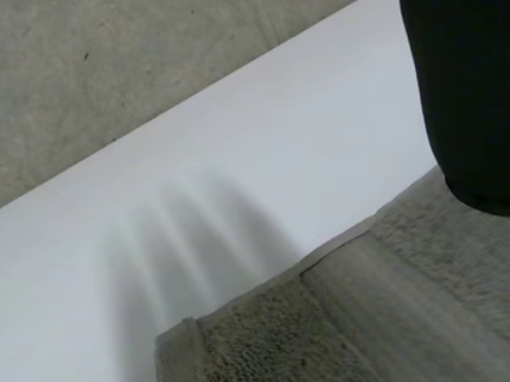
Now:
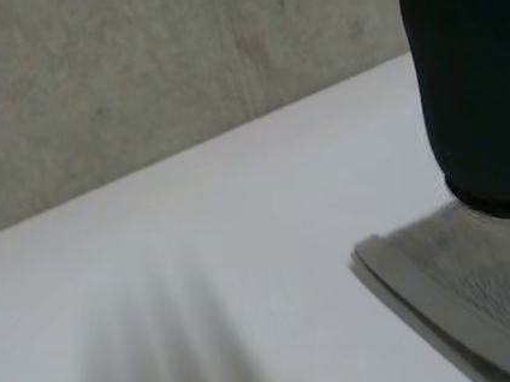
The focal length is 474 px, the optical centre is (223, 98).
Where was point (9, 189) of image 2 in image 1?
out of view
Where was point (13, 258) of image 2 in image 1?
[3, 249]
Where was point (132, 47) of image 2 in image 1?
out of view
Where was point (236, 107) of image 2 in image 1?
[253, 33]
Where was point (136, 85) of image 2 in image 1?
[128, 18]
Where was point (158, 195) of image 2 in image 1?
[174, 148]
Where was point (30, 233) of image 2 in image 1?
[22, 215]
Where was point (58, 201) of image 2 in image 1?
[51, 172]
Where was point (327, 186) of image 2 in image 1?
[403, 105]
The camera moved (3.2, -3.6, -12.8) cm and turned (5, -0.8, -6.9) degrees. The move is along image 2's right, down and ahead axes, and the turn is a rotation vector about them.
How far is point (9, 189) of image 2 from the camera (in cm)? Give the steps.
Same point in image 1: out of view, so can't triangulate
Estimated depth ≈ 62.6 cm
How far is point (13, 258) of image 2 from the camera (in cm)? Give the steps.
Same point in image 1: (3, 249)
Lens distortion: small
With the camera's turn undone = (3, 249) rotated by (-5, 0.8, 6.9) degrees = (-15, 266)
Disparity in x = -15 - 13 = -28 px
Pixels from centre = -15 - 223 = -238 px
Depth = (focal length × move right - pixels from centre × move ahead) / disparity = (474 × 3.2 - (-238) × (-12.8)) / (-28) = (1516.8 - 3046.4) / (-28) = -1529.6 / (-28) = 54.6 cm
